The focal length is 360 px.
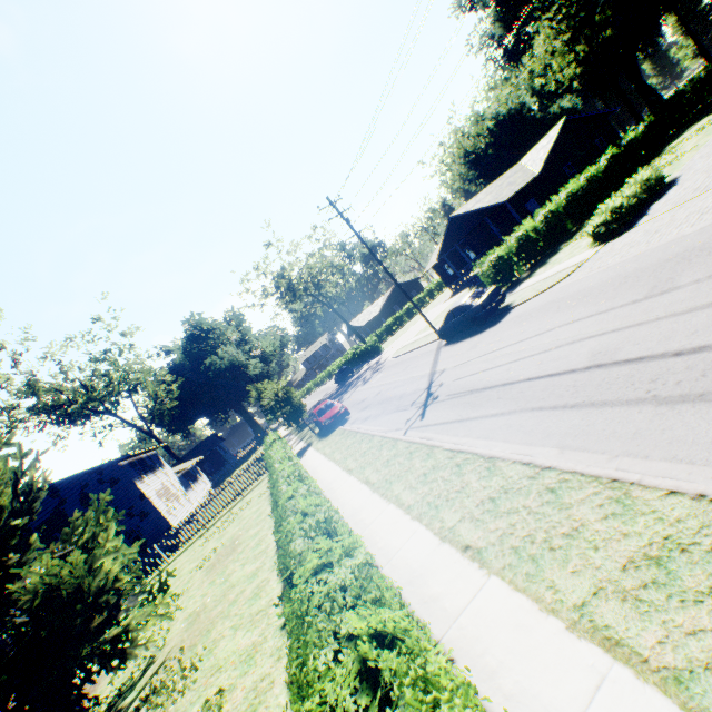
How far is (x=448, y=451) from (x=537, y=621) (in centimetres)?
496

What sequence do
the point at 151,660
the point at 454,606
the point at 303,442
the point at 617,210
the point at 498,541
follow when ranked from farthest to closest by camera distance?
the point at 303,442 > the point at 617,210 > the point at 151,660 > the point at 498,541 > the point at 454,606

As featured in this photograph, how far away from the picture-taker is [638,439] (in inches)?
203

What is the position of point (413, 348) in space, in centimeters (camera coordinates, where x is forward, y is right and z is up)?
(2822, 454, 57)

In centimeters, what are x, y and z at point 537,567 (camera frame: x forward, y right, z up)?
(441, 225, -263)

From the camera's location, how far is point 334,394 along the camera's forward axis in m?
43.3

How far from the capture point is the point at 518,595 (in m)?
4.29

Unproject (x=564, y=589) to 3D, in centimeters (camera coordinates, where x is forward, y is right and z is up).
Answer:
(396, 232, -259)

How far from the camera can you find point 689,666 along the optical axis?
109 inches

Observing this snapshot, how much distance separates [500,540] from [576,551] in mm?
1170

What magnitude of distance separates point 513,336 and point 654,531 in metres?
10.1

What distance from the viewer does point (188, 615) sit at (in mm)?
12375

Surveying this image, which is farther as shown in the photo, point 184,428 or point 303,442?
point 184,428

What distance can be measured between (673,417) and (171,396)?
196 feet

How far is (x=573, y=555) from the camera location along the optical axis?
422cm

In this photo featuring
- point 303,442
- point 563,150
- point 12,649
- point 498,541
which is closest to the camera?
point 498,541

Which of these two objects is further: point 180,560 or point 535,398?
point 180,560

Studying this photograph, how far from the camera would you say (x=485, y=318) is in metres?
17.8

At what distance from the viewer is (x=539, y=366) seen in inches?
375

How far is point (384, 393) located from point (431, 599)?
16.5 metres

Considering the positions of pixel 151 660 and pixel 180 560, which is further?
pixel 180 560

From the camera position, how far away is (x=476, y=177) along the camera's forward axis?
62156 mm

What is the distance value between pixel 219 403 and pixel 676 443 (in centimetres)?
6747
